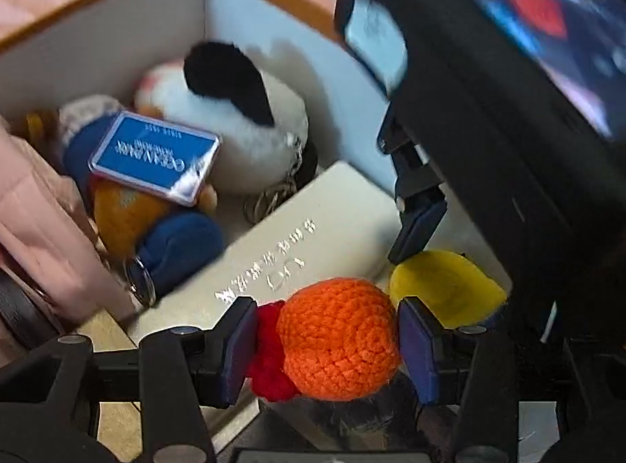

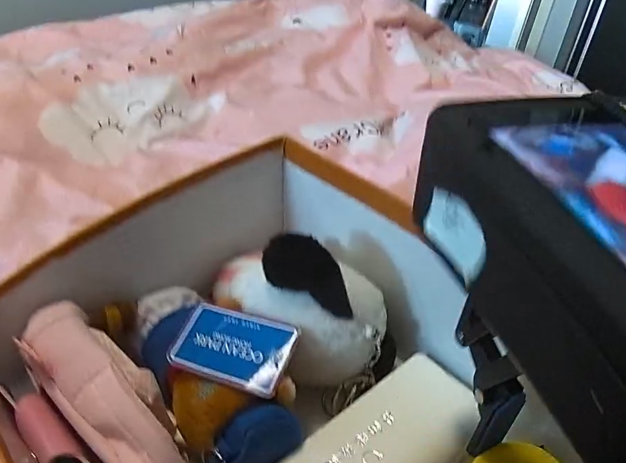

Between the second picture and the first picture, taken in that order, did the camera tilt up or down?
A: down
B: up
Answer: A
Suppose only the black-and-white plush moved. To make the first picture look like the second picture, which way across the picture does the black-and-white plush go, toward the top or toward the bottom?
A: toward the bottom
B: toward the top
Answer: A
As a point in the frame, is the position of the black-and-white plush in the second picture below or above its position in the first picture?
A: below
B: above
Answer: A
